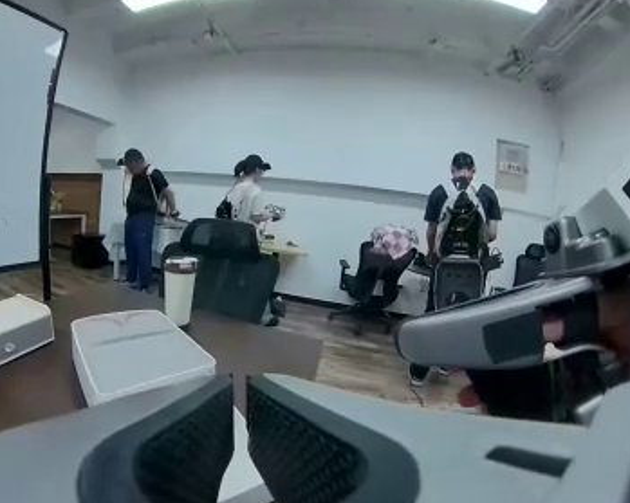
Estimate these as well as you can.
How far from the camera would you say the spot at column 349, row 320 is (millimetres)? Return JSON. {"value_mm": 3031}
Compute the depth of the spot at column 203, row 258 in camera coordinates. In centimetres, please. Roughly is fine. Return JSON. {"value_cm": 108}
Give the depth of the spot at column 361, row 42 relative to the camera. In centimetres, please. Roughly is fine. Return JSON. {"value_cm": 264}
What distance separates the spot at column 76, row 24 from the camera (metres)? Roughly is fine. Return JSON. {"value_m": 1.78}
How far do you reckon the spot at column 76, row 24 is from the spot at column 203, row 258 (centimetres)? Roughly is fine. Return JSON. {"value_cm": 357}
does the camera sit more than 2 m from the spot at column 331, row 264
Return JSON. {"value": true}
